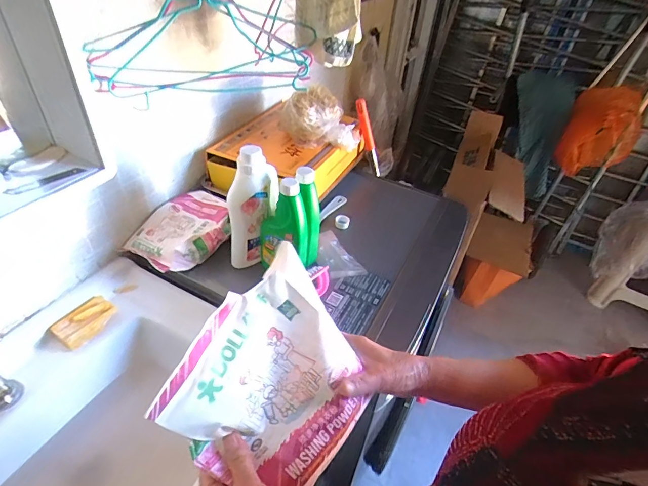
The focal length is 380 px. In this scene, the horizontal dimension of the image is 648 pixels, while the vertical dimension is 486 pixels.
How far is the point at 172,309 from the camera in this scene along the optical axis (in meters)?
0.76

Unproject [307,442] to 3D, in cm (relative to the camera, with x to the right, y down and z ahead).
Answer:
(-1.6, 19.8, 38.1)

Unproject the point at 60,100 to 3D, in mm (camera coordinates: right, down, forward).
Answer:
(-362, -196, 527)

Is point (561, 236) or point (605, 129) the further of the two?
point (561, 236)

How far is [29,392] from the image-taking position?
0.63 meters

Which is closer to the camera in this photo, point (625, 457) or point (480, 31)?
point (625, 457)

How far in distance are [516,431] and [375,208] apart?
0.92 m

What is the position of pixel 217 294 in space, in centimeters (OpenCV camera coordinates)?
(-20.6, 10.0, 74.6)

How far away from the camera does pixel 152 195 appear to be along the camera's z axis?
2.721 ft

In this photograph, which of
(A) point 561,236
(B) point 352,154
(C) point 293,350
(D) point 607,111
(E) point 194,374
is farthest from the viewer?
(A) point 561,236

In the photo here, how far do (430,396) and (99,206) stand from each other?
0.65 metres

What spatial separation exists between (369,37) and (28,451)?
4.848 feet

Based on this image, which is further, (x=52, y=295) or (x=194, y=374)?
(x=52, y=295)

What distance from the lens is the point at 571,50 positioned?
210.2 centimetres

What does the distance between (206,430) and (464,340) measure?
71.98 inches

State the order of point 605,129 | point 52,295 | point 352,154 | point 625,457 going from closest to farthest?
point 625,457
point 52,295
point 352,154
point 605,129

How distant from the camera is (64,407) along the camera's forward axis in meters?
0.65

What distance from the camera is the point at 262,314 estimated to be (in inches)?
14.39

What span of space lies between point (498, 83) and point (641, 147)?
2.676ft

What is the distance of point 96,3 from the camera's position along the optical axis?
0.58 m

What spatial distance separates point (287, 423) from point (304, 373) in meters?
0.05

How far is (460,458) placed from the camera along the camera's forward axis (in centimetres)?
30.0

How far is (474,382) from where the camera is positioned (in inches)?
17.14
